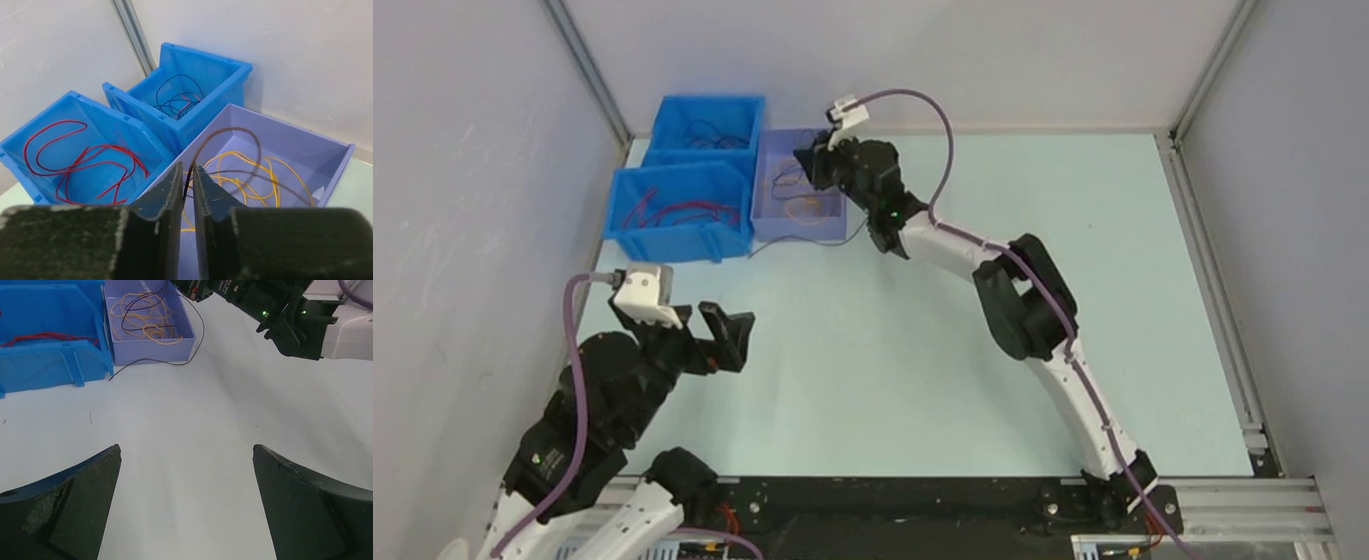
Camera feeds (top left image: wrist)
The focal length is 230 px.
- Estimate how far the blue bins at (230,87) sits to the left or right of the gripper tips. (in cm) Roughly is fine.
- 6 centimeters right
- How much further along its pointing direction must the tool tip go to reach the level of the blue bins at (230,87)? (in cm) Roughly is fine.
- 17 centimeters
